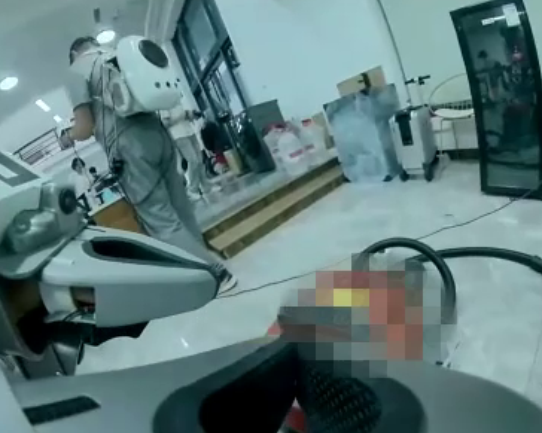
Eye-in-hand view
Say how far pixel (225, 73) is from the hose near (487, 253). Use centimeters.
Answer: 557
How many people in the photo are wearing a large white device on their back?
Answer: One person is wearing a large white device on their back.
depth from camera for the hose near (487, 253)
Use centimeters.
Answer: 67
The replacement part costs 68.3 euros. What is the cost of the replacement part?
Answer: 68.3 euros.
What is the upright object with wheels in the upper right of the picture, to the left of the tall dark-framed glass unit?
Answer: A light-coloured suitcase.
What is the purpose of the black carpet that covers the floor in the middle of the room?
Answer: The floor in the middle of the room is not covered by a black carpet; it is pale, smooth and glossy.
